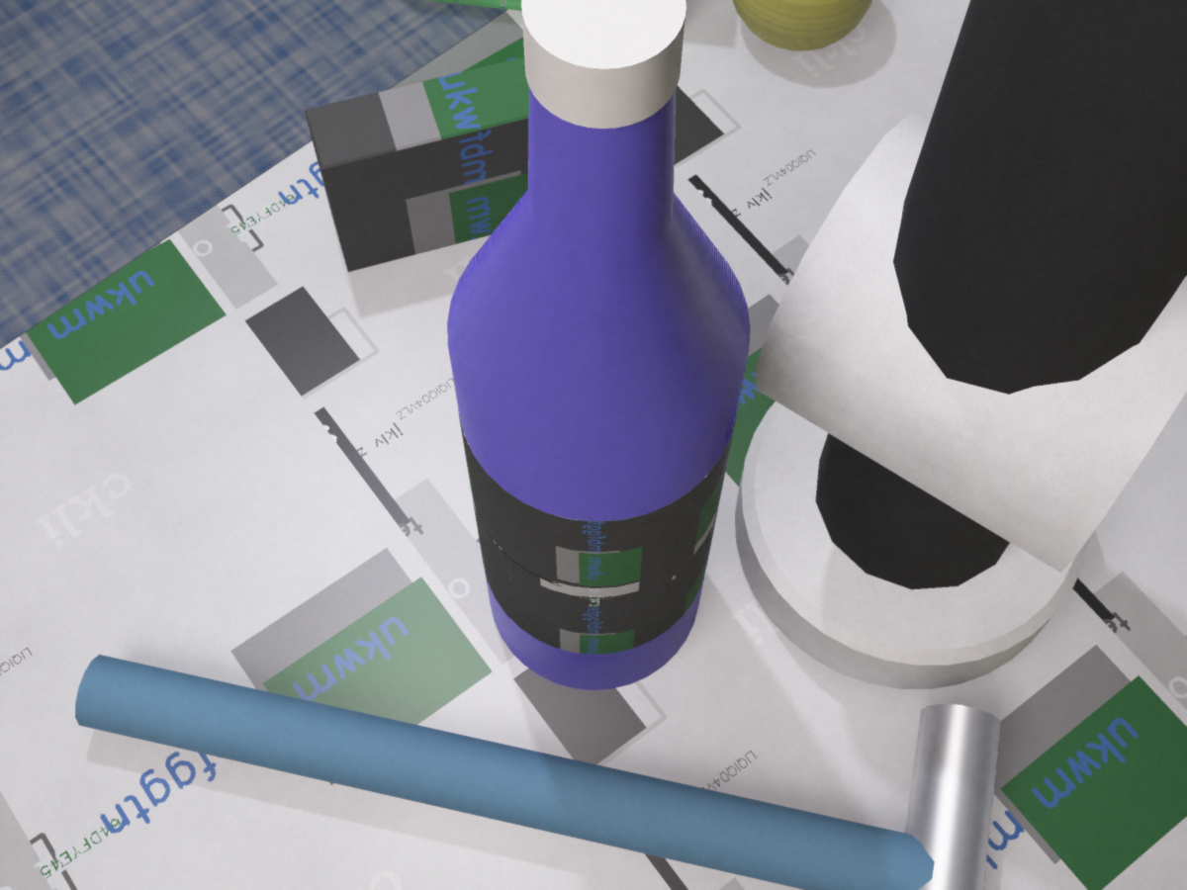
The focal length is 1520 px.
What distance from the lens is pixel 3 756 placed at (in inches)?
20.44

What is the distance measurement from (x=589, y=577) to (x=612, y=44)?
0.193 meters

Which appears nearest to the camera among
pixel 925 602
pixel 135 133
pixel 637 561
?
pixel 637 561

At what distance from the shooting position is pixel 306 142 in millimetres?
632

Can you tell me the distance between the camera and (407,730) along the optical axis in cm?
50.0

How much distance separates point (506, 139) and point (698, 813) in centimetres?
25.2

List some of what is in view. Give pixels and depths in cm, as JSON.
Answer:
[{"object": "box", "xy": [424, 162], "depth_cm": 55.8}]

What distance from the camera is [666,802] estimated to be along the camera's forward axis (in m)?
0.488

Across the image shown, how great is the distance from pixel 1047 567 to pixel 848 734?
0.089 meters

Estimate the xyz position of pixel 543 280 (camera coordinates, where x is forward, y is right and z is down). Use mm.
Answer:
(334, -11, -36)

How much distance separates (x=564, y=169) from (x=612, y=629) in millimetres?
206

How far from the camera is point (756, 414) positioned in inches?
22.77

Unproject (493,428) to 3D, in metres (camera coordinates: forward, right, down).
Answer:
(0.370, -0.024, -0.004)

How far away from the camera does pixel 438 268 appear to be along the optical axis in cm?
60.7

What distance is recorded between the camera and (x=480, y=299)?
35.8cm

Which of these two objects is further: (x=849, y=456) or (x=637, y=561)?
(x=849, y=456)

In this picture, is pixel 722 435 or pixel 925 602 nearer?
pixel 722 435

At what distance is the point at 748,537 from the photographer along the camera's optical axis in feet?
1.718
